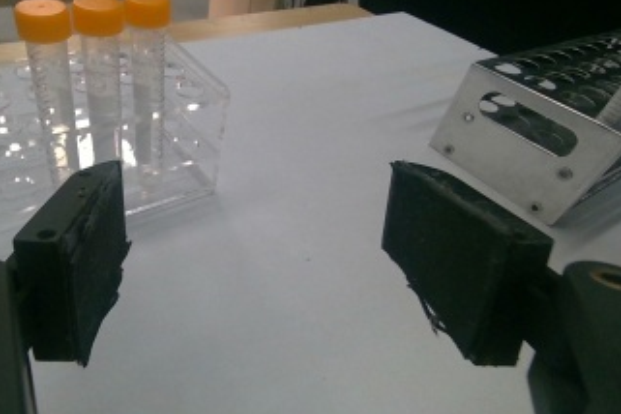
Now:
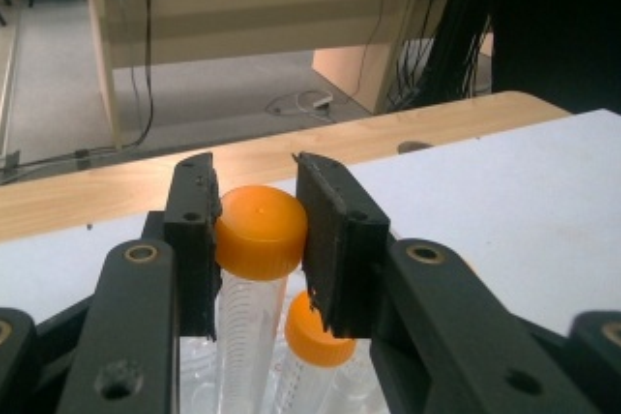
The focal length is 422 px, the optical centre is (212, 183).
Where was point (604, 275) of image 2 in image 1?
[362, 106]
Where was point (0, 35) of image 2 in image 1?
out of view
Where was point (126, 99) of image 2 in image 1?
hidden
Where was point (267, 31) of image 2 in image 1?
out of view
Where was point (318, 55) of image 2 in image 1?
out of view
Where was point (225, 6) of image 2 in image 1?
out of view
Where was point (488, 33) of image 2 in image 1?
out of view
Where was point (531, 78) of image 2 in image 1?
hidden
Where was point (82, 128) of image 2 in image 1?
out of view
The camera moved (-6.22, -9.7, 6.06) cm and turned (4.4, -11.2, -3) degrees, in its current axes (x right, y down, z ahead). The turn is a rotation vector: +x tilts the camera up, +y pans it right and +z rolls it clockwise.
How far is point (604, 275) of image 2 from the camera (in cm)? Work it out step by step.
In image 1: (362, 106)
Lens distortion: small
Corrected for the turn = (362, 106) rotated by (-4.4, 11.2, 3) degrees = (464, 144)
Disparity in x = 464 - 604 = -140 px
Pixels from centre = 464 - 212 = 252 px
Depth = (focal length * move right - pixels from centre * move ahead) / disparity = (422 * (-6.22) - 252 * 6.06) / (-140) = (-2624.84 - 1527.12) / (-140) = -4151.96 / (-140) = 29.7 cm
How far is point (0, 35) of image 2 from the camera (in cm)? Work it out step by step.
In image 1: out of view, so can't triangulate
Depth ≈ 271.5 cm
